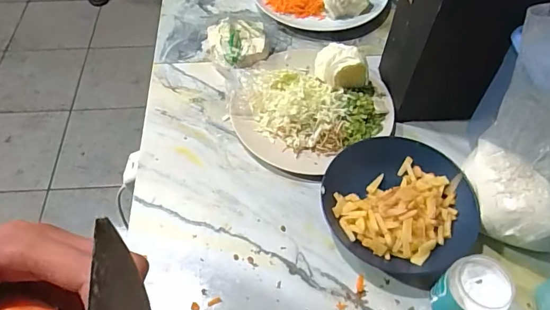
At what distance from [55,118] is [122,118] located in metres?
0.30

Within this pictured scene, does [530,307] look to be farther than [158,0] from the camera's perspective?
No

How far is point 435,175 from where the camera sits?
0.58 metres

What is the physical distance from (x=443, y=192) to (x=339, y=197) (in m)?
0.14

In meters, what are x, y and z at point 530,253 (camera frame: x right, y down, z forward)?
(0.335, 0.130, 0.546)

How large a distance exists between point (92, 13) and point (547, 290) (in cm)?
242.5

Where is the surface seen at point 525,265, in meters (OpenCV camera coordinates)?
(0.324, 0.143, 0.537)

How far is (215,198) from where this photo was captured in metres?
0.59

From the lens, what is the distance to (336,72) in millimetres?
640

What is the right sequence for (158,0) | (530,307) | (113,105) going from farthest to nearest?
(158,0) → (113,105) → (530,307)

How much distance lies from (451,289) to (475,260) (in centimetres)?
4.6

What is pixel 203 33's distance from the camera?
783 mm

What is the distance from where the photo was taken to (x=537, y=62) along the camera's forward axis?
1.454ft

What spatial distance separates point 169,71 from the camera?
0.74 meters

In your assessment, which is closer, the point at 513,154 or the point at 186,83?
the point at 513,154

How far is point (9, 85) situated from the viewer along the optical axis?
6.391ft

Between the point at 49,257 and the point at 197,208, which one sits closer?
the point at 49,257

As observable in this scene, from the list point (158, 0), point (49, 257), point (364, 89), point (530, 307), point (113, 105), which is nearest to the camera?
point (49, 257)

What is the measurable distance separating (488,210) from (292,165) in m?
0.26

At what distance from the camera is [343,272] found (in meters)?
0.53

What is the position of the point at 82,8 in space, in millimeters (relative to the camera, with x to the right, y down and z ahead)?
(-1060, -807, 2288)

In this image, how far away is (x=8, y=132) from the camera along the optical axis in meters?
1.86

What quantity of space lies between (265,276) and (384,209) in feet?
0.57
